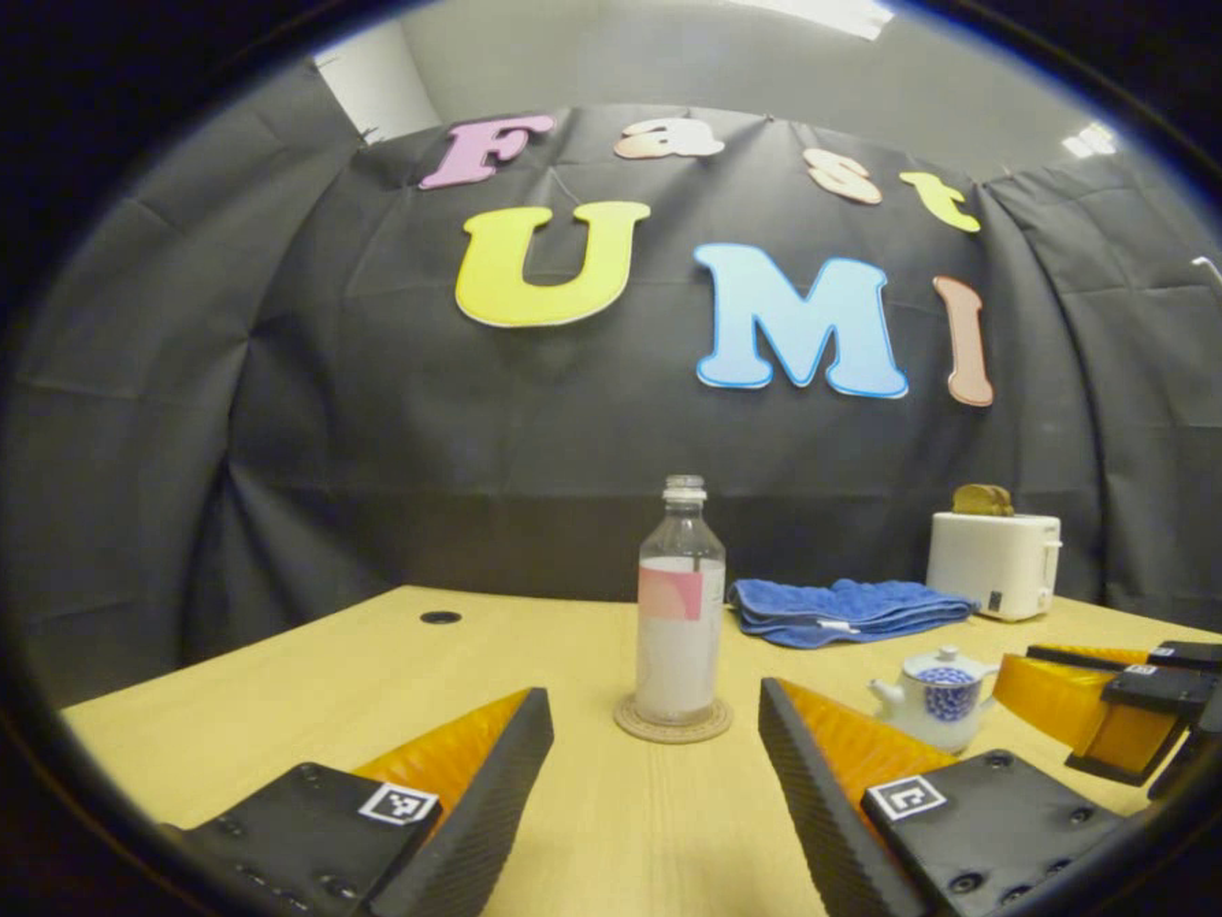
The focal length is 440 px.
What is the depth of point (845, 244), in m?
0.650
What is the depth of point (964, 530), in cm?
56.3
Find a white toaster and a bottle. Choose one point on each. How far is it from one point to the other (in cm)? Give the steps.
White toaster: at (991, 552), depth ≈ 50.0 cm
Bottle: at (680, 572), depth ≈ 28.2 cm
Difference in the image plane ≈ 49.8 cm
Depth difference = 50.0 − 28.2 = 21.8 cm
Total distance = √(difference in the image plane² + depth difference²) = √(49.8² + 21.8²) = 54.4 cm
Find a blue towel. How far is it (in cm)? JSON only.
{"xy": [802, 617], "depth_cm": 49.9}
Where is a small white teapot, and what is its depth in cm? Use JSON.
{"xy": [931, 706], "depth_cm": 20.0}
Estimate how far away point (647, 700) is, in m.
0.297
